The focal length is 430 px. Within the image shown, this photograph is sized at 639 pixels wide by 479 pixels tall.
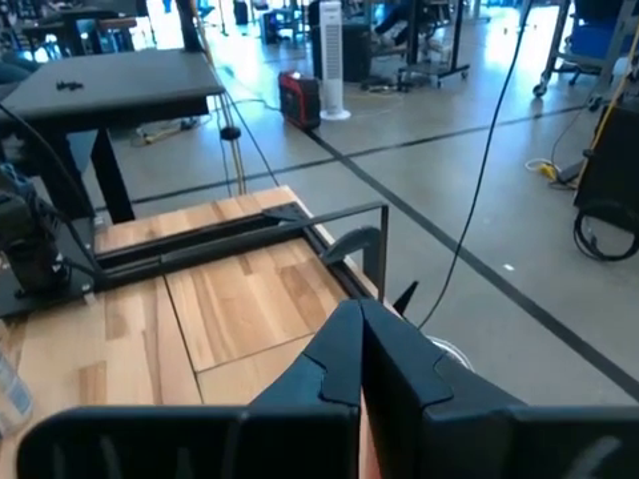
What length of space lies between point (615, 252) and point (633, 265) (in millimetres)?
90

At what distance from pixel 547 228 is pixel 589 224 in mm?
192

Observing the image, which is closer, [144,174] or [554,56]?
[144,174]

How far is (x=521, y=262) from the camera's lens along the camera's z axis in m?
1.977

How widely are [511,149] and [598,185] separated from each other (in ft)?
3.529

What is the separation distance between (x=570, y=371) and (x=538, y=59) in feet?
13.697

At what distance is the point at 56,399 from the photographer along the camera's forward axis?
445 mm

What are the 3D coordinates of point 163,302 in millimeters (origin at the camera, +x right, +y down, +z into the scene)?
(-206, 84, 568)

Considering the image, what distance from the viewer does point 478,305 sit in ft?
5.751

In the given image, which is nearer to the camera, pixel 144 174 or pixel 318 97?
pixel 144 174

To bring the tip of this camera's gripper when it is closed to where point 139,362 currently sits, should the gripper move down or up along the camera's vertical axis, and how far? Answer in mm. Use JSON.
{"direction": "down", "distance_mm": 120}

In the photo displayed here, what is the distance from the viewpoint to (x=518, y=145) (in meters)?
3.136

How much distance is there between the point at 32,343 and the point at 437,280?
5.358ft

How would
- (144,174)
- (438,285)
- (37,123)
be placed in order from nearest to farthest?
(37,123), (438,285), (144,174)

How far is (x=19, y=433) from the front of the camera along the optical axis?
41.6 centimetres

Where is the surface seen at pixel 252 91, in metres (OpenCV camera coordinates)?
(-0.674, -1.491, 4.330)

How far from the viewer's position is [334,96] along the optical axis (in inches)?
146.50

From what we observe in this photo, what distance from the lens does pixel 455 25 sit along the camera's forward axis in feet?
14.691

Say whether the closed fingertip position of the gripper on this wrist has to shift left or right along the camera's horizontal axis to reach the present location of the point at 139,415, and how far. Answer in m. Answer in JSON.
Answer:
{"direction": "left", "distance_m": 0.026}

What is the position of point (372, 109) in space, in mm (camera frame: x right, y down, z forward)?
(491, -1208, 4009)

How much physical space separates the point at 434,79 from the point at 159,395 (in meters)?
4.681

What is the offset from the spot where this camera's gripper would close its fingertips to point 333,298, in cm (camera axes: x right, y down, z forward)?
(0.7, 5.8, 44.9)

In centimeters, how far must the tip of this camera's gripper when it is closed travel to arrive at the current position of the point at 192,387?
39.7

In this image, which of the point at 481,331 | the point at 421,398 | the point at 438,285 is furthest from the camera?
the point at 438,285

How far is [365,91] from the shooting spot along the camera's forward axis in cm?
451.5

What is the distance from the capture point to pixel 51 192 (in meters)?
0.890

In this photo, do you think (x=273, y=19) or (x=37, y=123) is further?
(x=273, y=19)
